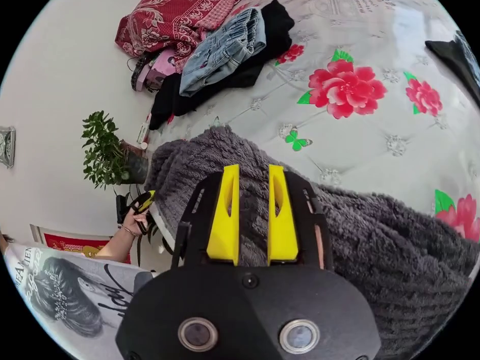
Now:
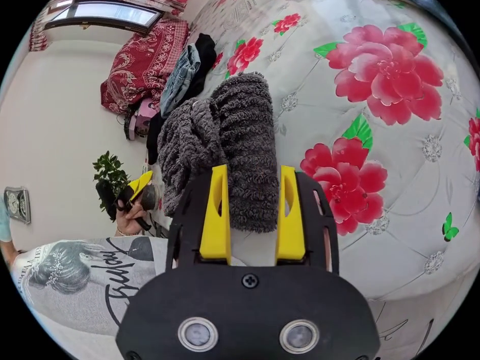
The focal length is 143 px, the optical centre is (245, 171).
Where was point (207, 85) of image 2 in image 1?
[262, 85]
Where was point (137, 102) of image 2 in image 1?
[156, 52]
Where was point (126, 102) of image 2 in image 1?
[143, 48]
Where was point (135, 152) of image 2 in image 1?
[138, 105]
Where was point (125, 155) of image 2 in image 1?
[126, 107]
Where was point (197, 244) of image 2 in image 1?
on the gripper
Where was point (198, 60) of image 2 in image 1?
[262, 40]
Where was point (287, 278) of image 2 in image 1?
on the gripper
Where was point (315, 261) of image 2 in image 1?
on the gripper
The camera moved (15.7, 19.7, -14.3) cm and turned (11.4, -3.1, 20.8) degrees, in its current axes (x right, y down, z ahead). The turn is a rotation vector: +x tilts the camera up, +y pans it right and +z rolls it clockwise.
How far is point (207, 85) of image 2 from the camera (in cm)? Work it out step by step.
Match in image 1: (262, 85)
Lens distortion: too large to triangulate
Depth ≈ 54.3 cm
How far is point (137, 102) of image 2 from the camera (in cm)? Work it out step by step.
Match in image 1: (156, 52)
Lens distortion: too large to triangulate
Depth ≈ 99.6 cm
